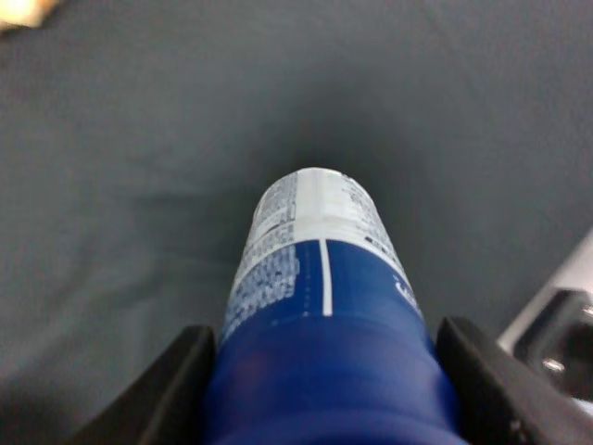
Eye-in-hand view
**Checking: how far is the surface at column 222, row 192 from my camera right now?
(A) 0.165 meters
(B) 0.315 meters**
B

**What's the length of the vector from the surface at column 39, row 248 to the surface at column 152, row 112?
(A) 0.095 meters
(B) 0.066 meters**
A

**How far off is the surface at column 60, row 194 from the surface at column 35, row 368?
(A) 0.046 meters
(B) 0.101 meters**
B

**I want to know how far the surface at column 320, row 44 is from the camera.
(A) 0.441 meters
(B) 0.628 meters
(C) 0.310 meters**
C

**what depth is the surface at column 60, row 194 at
(A) 0.886 meters
(B) 0.518 meters
(C) 1.515 meters
(D) 0.303 meters**
D

**Guess how far the surface at column 39, row 248 is from the lens.
(A) 0.627 meters
(B) 1.287 meters
(C) 0.306 meters**
C

